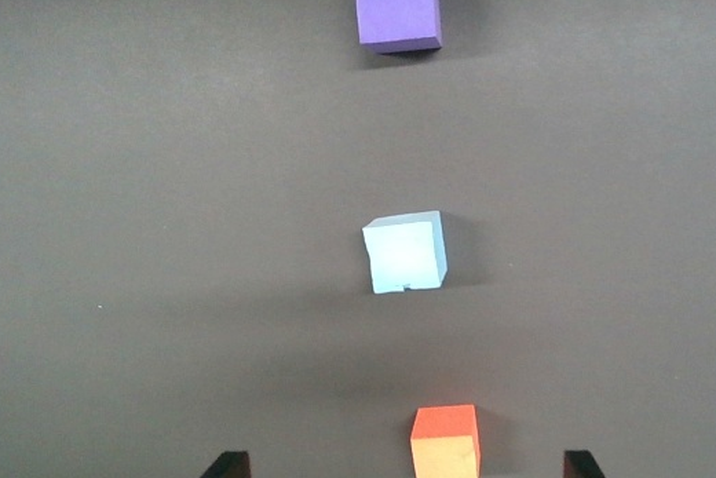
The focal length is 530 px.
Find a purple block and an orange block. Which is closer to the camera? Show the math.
Purple block: pixel (397, 0), depth ≈ 41.0 cm
Orange block: pixel (445, 452), depth ≈ 51.4 cm
Compare the depths: 41.0 < 51.4
Answer: purple block
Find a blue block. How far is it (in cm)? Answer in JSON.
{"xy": [404, 254], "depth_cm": 45.7}
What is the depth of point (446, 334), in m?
0.544
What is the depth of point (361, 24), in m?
0.417
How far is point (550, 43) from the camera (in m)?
0.462
